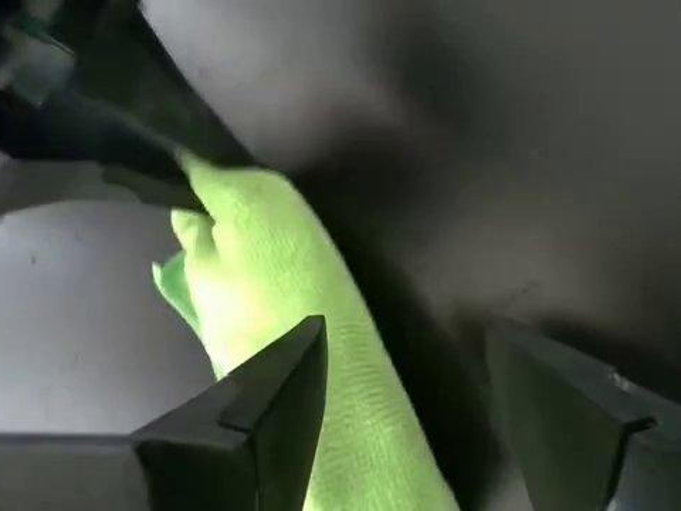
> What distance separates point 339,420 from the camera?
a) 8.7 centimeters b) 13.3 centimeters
b) 13.3 centimeters
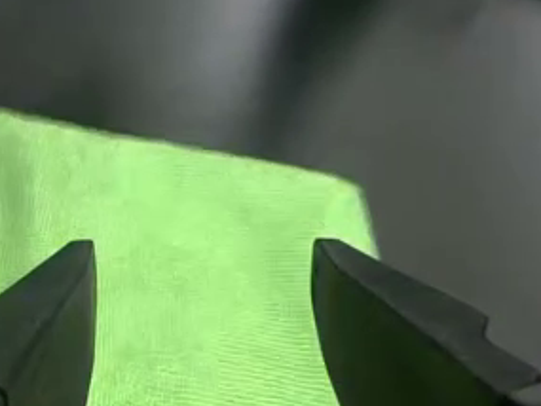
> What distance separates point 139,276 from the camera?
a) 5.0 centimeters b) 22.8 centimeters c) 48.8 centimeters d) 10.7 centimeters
b) 22.8 centimeters
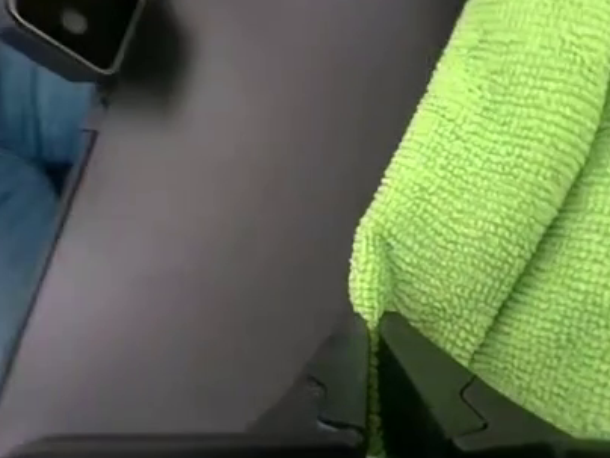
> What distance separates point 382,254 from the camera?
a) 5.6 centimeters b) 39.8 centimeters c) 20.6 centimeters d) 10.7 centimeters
d) 10.7 centimeters
